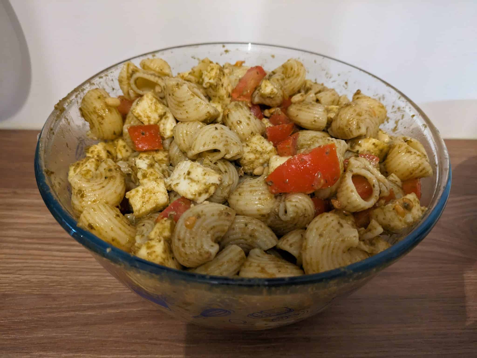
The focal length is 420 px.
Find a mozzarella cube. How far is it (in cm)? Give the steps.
Pixel: (193, 181)
Edge pixels: (169, 177), (218, 185)
Size in pixels = sqrt((218 - 169)^2 + (185 - 177)^2) = 50 px
True size ≈ 3.0 cm
Depth = focal length * true size / size in pixels = 420 * 3.0 / 50 = 25.2 cm
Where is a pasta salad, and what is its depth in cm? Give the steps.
Pixel: (243, 172)
Edge pixels: (74, 163), (420, 186)
Size in pixels = sqrt((420 - 74)^2 + (186 - 163)^2) = 347 px
True size ≈ 21.7 cm
Depth = focal length * true size / size in pixels = 420 * 21.7 / 347 = 26.3 cm
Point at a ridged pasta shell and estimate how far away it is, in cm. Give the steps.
Pixel: (330, 244)
Edge pixels: (302, 257), (357, 231)
Size in pixels = sqrt((357 - 302)^2 + (257 - 231)^2) = 61 px
True size ≈ 3.3 cm
Depth = focal length * true size / size in pixels = 420 * 3.3 / 61 = 22.7 cm
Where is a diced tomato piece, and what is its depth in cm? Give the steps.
Pixel: (306, 172)
Edge pixels: (268, 186), (338, 159)
Size in pixels = sqrt((338 - 268)^2 + (186 - 159)^2) = 75 px
True size ≈ 4.4 cm
Depth = focal length * true size / size in pixels = 420 * 4.4 / 75 = 24.6 cm
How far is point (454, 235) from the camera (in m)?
0.350
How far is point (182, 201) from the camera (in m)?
0.261
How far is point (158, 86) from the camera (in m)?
0.312
